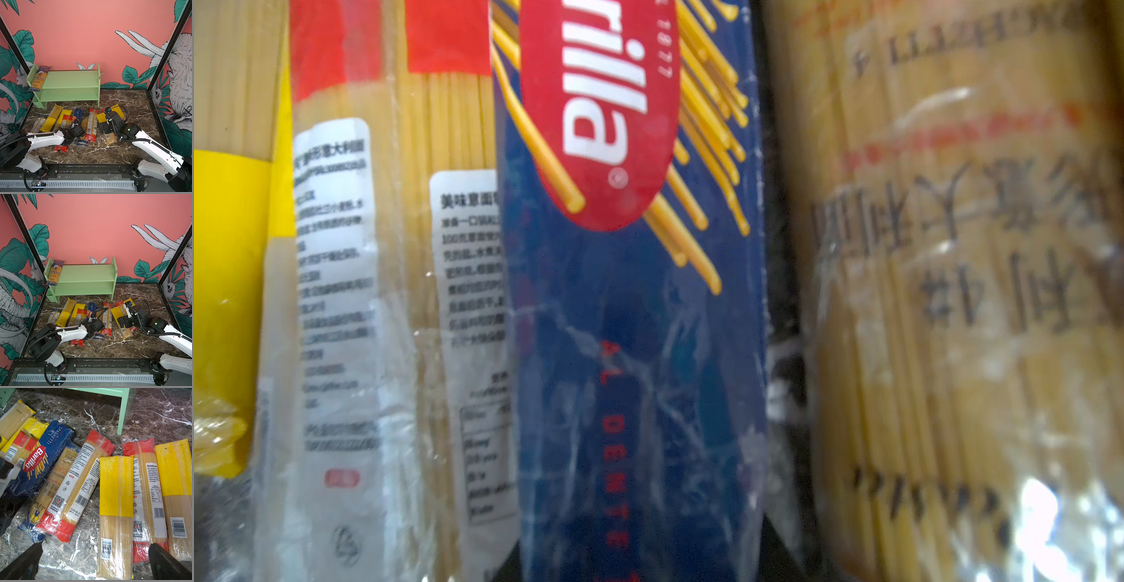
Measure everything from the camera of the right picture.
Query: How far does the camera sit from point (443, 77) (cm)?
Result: 9.7 cm
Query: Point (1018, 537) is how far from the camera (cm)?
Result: 6.4 cm
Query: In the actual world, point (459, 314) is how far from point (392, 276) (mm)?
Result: 22 mm
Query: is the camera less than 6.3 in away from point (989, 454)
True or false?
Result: True
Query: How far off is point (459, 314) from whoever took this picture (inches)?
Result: 3.7 in
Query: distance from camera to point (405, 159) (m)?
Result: 0.094 m
